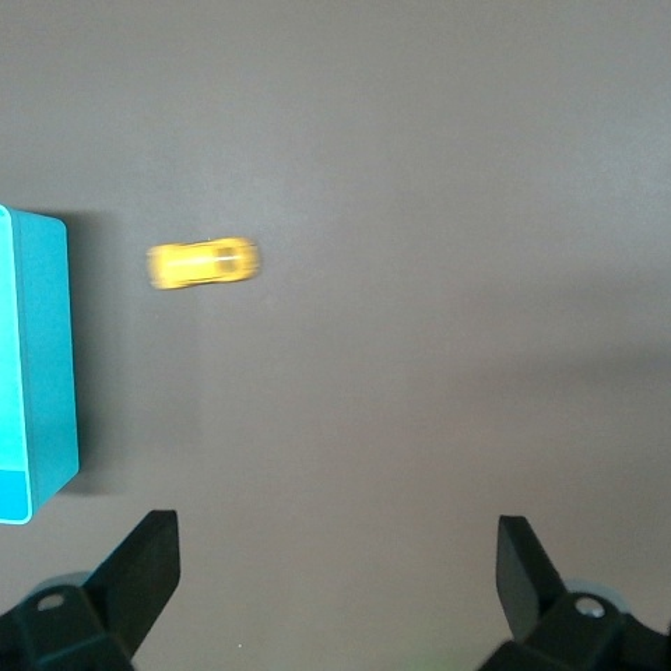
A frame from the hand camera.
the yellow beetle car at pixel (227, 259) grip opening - 46 millimeters
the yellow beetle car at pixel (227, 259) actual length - 124 millimeters
